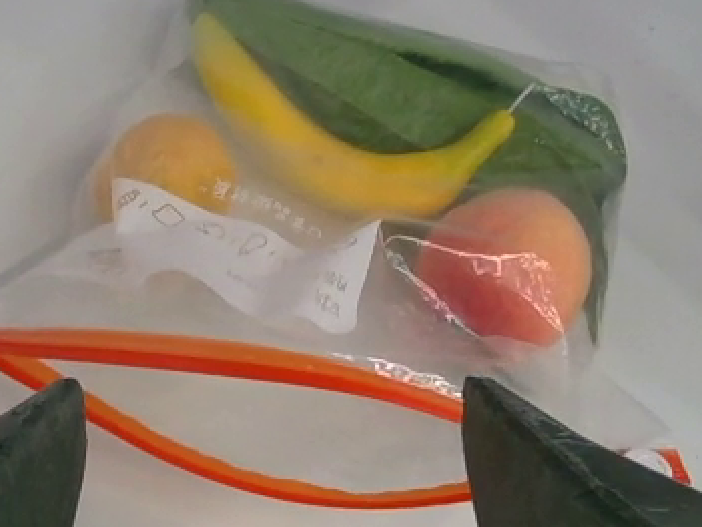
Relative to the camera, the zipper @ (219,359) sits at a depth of nine inches.
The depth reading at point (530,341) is twelve inches.
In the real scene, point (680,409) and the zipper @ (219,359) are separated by ten inches, point to point.
